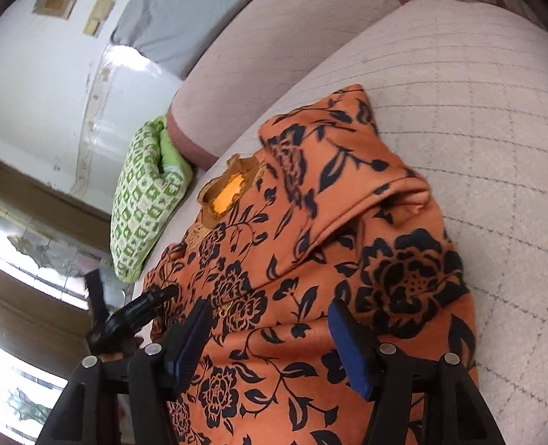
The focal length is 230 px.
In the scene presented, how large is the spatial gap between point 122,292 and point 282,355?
1.293 m

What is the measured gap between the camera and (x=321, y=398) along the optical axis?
10.6 centimetres

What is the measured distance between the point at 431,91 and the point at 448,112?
3.6cm

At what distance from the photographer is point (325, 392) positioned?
0.351 ft

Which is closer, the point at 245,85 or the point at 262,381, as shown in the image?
the point at 262,381

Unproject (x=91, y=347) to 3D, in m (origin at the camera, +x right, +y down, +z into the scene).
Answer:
(-0.229, 0.152, 0.195)

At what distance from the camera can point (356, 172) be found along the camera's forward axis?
0.439 ft

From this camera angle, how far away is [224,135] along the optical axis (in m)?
0.558

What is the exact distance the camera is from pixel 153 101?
740mm

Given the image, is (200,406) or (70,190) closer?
(200,406)

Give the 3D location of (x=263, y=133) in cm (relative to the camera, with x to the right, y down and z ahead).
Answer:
(-0.9, -8.6, 21.5)

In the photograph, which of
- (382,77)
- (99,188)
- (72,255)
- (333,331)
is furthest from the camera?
(99,188)

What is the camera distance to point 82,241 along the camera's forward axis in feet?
3.246

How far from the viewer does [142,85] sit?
67.6 cm

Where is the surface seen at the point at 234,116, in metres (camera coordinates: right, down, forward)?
(-0.092, -0.258, 0.519)

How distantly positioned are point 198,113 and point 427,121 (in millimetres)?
531

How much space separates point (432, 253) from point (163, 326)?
0.404 m

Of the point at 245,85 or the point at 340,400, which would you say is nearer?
the point at 340,400

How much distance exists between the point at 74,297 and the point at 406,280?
4.523 ft

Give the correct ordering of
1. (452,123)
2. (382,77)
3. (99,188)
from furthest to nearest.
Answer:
1. (99,188)
2. (382,77)
3. (452,123)

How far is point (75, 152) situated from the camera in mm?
861

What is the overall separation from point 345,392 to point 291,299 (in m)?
0.082

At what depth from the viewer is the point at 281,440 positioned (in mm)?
103
